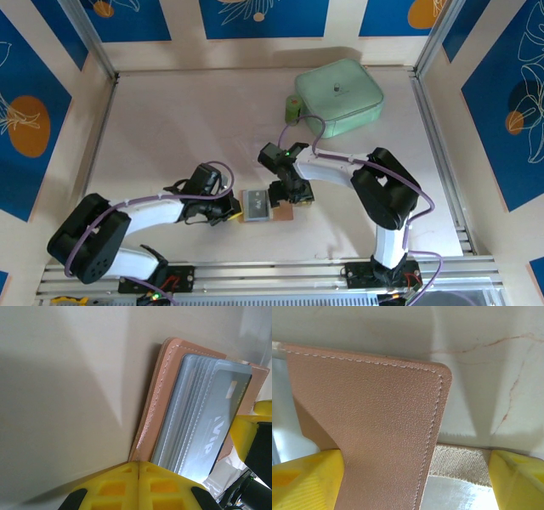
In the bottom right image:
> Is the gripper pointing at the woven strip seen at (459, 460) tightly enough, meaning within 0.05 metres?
yes
